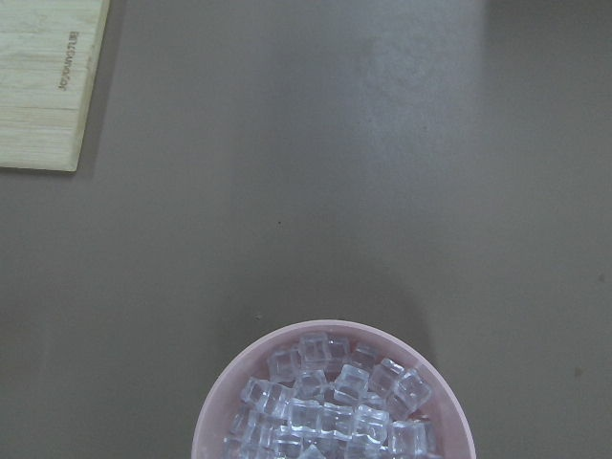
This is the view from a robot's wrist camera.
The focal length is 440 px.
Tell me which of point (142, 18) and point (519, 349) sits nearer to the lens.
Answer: Point (519, 349).
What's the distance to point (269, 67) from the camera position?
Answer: Around 47.3 cm.
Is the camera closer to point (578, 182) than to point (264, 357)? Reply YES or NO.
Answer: NO.
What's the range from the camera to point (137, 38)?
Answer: Around 49.8 cm.
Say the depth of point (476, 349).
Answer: Around 40.2 cm.
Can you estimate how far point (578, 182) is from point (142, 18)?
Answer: Around 49.2 cm.
